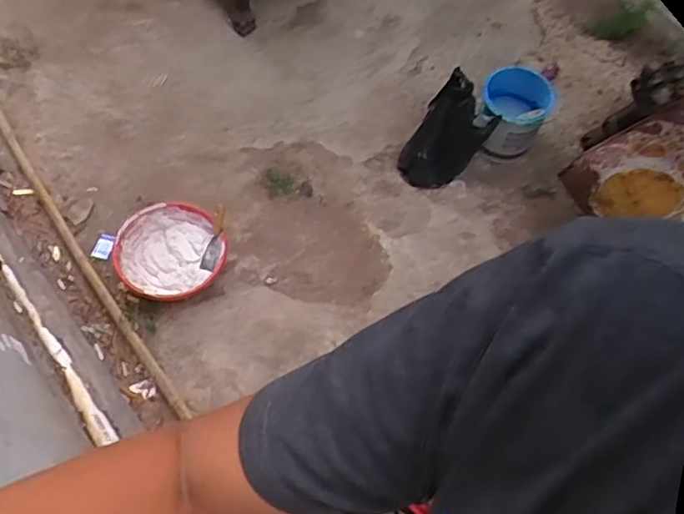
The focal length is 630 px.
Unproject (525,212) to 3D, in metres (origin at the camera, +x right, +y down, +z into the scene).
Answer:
(0.515, -0.126, 1.778)

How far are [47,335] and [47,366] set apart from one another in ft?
0.297

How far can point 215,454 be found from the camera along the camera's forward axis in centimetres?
31.7

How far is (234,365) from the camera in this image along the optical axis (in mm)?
1476

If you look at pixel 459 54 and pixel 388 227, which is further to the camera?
pixel 459 54

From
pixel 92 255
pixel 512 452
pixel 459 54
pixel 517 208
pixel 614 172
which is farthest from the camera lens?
pixel 459 54

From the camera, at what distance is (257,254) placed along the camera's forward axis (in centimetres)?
161.5

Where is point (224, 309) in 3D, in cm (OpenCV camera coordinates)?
(-28.4, 12.6, 153.0)

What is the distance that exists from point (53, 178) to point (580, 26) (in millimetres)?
1753

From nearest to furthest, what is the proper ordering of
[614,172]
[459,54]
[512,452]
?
[512,452] → [614,172] → [459,54]

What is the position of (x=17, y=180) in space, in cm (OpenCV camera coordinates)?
(-85.1, -20.0, 165.5)

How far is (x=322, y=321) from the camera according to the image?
1.523 m

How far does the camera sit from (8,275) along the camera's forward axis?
4.884 ft

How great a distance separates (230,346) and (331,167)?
1.881 feet

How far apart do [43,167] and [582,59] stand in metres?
1.720

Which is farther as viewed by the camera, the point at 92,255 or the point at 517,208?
the point at 517,208

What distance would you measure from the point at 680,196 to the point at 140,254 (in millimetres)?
1259

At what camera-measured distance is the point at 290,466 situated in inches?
11.64

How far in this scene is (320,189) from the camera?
171.7 cm

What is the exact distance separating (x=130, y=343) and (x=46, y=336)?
18.1cm

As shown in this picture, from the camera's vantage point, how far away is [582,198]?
1.446 m

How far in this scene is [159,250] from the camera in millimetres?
1578

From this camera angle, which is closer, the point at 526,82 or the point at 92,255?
the point at 92,255
